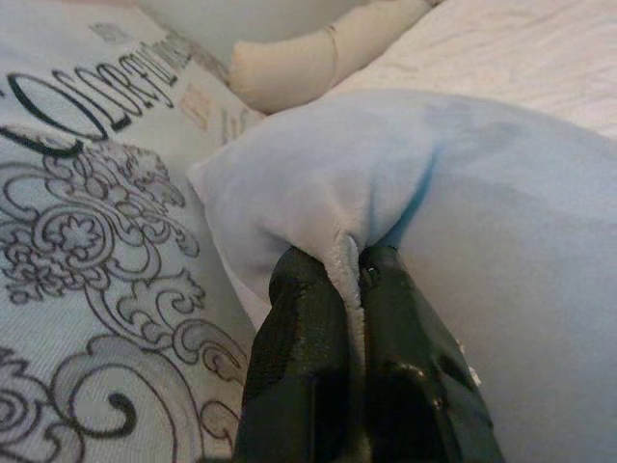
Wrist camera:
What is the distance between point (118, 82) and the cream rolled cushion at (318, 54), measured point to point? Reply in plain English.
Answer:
A straight line from point (118, 82) to the cream rolled cushion at (318, 54) would be 66.7 centimeters long.
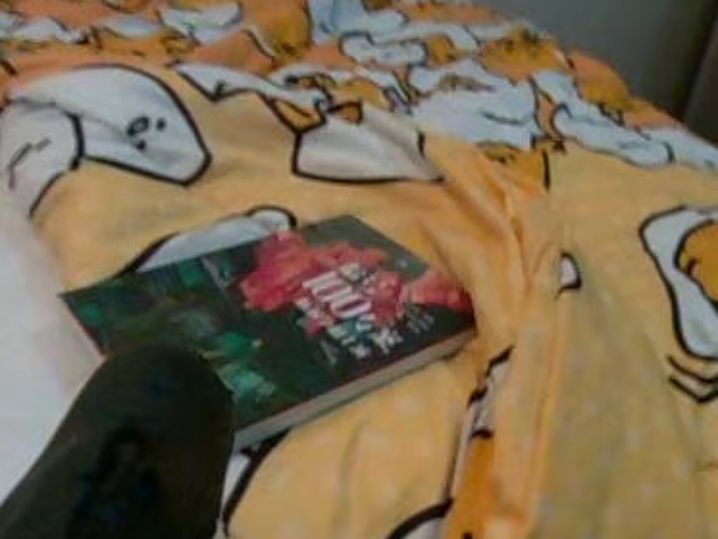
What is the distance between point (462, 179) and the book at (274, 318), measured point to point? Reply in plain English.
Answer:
A straight line from point (462, 179) to the book at (274, 318) would be 16.7 centimeters long.
